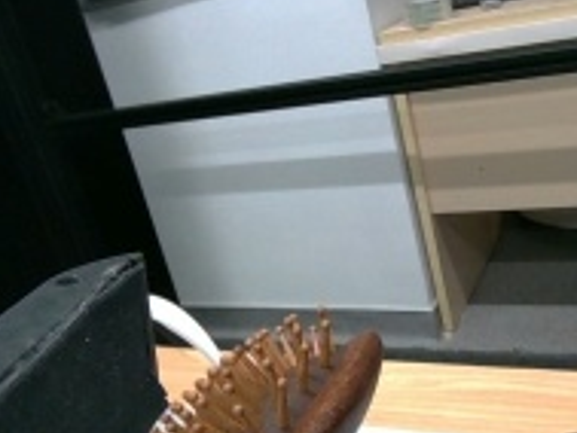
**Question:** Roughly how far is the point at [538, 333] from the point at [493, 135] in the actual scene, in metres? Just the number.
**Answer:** 0.49

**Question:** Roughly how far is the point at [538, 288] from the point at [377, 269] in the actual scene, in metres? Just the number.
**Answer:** 0.44

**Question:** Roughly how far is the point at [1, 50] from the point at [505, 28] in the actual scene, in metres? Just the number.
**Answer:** 1.00

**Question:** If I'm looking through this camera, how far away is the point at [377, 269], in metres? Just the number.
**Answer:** 1.61

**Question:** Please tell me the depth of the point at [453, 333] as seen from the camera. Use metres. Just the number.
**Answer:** 1.58

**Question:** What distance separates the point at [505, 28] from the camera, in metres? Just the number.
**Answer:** 1.15

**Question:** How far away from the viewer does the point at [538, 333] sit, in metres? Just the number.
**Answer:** 1.47

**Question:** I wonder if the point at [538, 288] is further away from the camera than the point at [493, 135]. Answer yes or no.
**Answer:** yes

